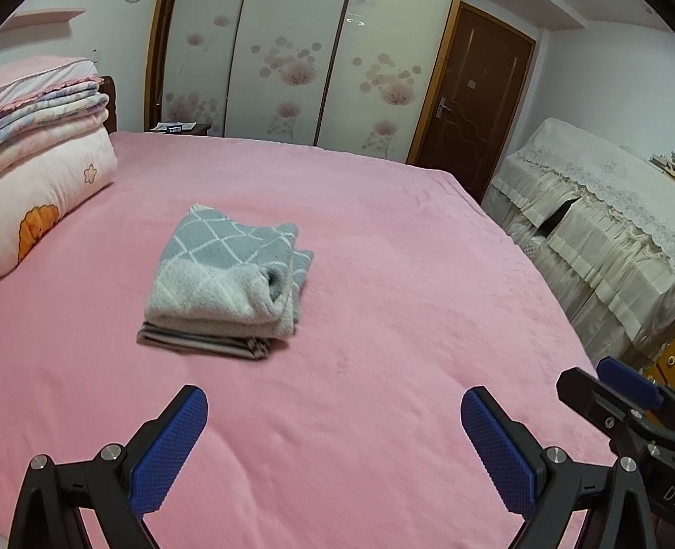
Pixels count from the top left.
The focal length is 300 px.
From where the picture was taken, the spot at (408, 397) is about forty centimetres away.
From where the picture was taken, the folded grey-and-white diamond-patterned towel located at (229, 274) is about thirty-nine centimetres away.
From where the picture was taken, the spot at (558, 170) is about one hundred thirty-two centimetres away.
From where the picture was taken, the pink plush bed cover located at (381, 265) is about sixty-nine centimetres away.
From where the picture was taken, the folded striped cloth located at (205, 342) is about thirty-nine centimetres away.
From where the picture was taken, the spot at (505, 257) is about eighty-six centimetres away.
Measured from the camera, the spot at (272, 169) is one hundred twelve centimetres away.
